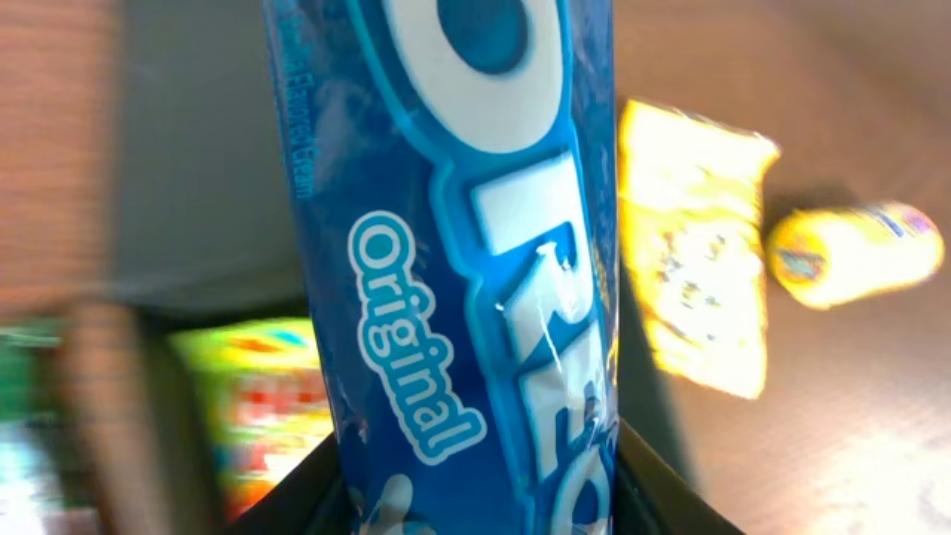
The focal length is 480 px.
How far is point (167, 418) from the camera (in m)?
0.215
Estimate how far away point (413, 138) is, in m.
0.053
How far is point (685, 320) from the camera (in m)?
0.278
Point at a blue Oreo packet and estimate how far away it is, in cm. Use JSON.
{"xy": [476, 268], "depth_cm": 5.5}
